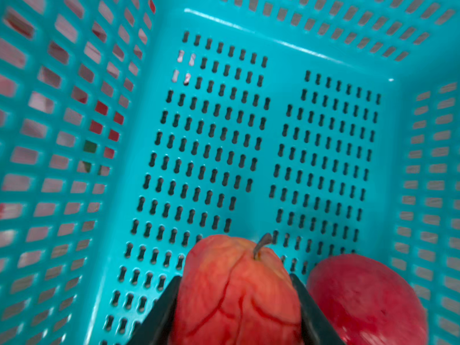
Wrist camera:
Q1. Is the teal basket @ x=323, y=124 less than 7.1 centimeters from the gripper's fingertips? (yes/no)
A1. No.

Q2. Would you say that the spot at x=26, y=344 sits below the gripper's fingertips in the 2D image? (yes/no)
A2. Yes.

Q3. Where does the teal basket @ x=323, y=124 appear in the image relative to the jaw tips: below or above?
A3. Above.

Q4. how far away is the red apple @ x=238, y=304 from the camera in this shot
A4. 6.4 centimeters.

